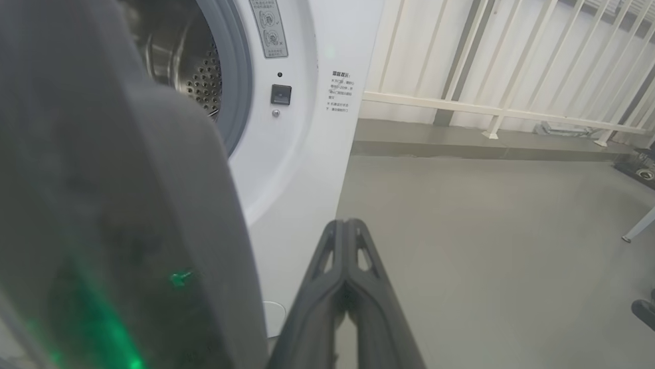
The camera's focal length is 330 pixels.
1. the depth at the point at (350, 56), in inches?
Its depth is about 14.3 in.
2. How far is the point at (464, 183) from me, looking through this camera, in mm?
Roughly 1347 mm from the viewpoint.
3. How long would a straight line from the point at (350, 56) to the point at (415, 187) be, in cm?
My estimate is 94.1 cm.
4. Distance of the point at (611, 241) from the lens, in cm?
Somewhere near 115.3 cm.
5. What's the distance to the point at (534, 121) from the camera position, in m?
That's 1.882 m.
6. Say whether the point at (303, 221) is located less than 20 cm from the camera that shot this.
no
